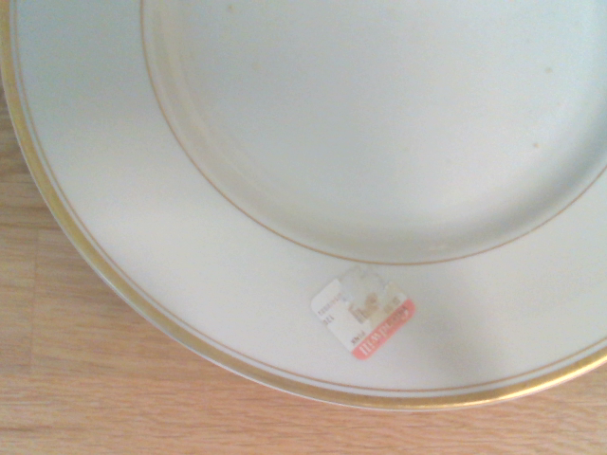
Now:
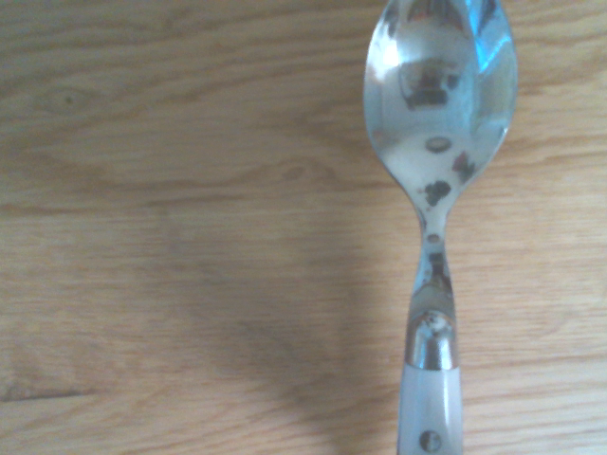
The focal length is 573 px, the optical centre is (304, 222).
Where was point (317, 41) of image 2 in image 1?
out of view
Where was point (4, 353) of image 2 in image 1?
out of view
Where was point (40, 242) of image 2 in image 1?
out of view
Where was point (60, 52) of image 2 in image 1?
out of view
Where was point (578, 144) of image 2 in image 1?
out of view
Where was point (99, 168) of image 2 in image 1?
out of view
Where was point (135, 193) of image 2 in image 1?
out of view
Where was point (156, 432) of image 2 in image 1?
out of view
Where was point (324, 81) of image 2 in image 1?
out of view
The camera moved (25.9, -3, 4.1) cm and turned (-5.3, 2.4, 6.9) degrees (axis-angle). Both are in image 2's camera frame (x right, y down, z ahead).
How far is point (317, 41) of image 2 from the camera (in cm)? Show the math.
Same point in image 1: out of view, so can't triangulate
Estimated depth ≈ 16.3 cm
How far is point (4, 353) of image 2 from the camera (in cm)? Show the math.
Same point in image 1: out of view, so can't triangulate
Estimated depth ≈ 16.8 cm
